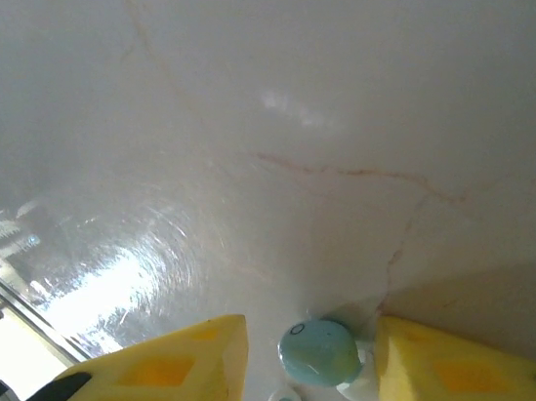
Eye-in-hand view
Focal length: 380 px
How wide should I open the fingers to get around the light blue glossy earbud at [317, 349]?
About 1.9 cm across.
